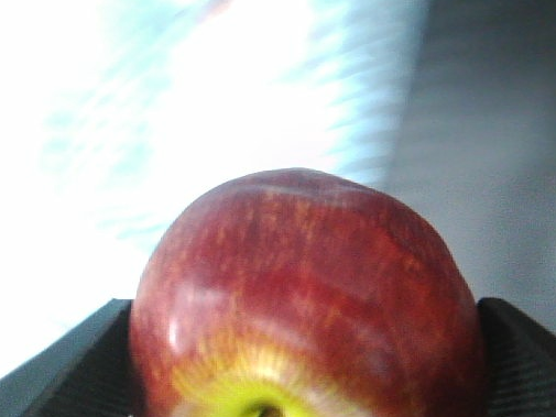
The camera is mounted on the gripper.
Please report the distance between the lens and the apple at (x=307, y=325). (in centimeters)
Maybe 8.1 centimeters.

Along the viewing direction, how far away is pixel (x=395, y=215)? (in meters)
Close to 0.111 meters.

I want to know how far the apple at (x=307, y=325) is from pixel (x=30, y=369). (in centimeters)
Somewhere around 4.8 centimeters.

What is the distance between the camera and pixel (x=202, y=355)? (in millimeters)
Close to 99 millimeters.

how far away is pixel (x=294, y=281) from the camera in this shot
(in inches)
It's about 3.8 inches away.

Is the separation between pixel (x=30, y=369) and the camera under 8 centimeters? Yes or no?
No

